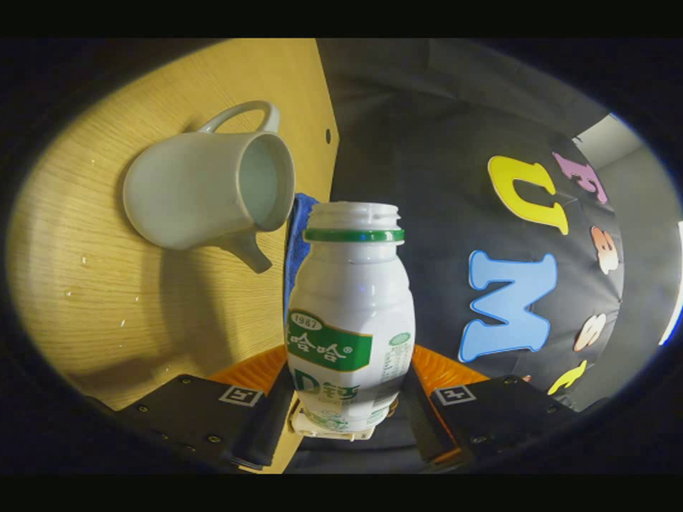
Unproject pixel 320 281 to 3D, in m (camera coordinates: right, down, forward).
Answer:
(-0.008, 0.011, 0.084)

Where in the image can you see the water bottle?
(350,320)

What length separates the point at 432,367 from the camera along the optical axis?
97mm

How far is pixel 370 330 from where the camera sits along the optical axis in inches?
3.07

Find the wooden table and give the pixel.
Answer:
[90,285]

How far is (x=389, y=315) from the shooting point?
0.08 meters

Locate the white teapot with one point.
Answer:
(208, 192)

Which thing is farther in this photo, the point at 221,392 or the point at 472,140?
the point at 472,140

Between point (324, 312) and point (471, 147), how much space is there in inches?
30.63

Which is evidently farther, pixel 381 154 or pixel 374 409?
pixel 381 154

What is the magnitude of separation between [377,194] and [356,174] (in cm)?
9.0

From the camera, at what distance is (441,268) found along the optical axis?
0.49m

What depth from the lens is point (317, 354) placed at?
0.269ft

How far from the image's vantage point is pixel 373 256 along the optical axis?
0.08 m

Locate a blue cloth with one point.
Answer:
[297,228]

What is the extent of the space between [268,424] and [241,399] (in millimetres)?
17

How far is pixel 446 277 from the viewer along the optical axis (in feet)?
1.61

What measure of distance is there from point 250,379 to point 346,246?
0.288 ft

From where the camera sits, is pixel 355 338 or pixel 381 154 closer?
pixel 355 338

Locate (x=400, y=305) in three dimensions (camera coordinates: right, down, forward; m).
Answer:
(0.025, 0.023, 0.086)

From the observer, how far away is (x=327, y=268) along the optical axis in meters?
0.09
